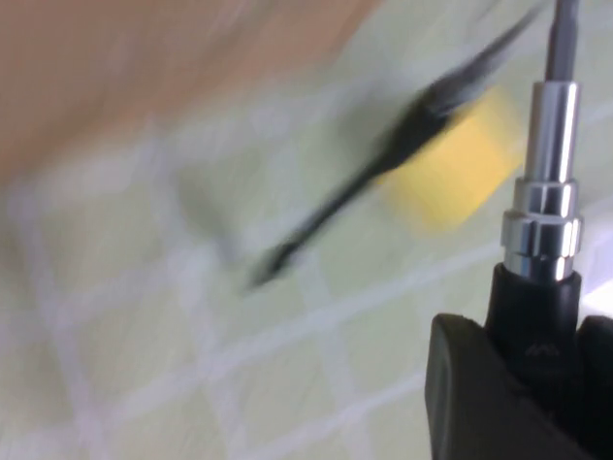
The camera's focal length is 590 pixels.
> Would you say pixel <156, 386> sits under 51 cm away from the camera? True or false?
True.
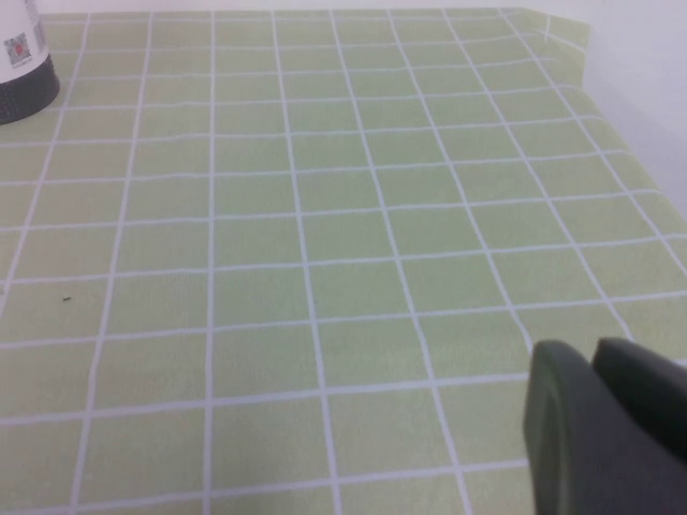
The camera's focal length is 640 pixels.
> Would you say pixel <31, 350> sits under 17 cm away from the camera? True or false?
False.
